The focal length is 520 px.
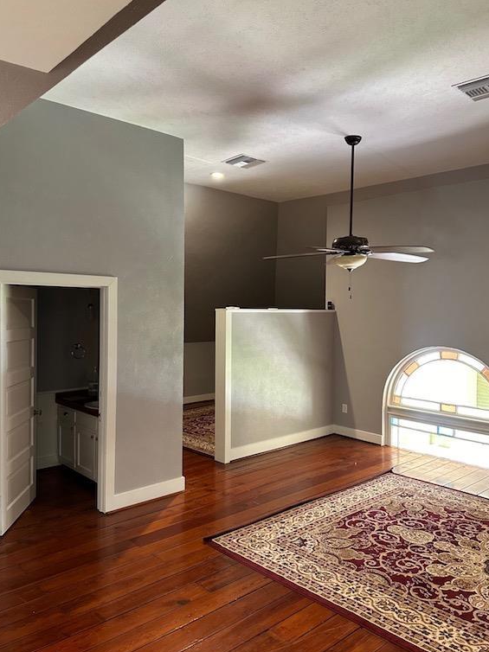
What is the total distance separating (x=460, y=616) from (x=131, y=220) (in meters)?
3.67

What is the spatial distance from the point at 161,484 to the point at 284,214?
4.82 metres

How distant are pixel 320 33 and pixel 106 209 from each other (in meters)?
2.17

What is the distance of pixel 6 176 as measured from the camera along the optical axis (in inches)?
147

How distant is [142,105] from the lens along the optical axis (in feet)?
13.1

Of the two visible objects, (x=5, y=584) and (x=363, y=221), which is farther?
(x=363, y=221)

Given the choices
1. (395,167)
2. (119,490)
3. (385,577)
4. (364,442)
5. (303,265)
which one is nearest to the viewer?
(385,577)

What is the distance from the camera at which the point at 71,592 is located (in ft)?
10.5

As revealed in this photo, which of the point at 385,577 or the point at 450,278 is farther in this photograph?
the point at 450,278

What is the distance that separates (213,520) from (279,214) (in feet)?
17.0

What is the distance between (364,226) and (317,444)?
2860mm

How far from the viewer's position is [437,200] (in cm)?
605

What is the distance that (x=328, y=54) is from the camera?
317cm

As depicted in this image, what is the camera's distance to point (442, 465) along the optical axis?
19.3 feet

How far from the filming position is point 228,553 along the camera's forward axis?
3.72 metres

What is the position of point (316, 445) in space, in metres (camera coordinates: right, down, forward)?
(0.91, 1.52, 6.62)

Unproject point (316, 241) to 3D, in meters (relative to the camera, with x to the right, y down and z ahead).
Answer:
(1.10, -1.30, 8.04)

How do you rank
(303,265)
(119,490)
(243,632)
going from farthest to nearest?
(303,265) → (119,490) → (243,632)

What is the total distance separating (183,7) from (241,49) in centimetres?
53

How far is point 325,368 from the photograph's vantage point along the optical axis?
708cm

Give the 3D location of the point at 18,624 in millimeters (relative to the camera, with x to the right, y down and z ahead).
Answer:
(-1244, 1647, 2879)

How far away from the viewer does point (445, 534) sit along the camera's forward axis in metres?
4.07

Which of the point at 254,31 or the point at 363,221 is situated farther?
the point at 363,221
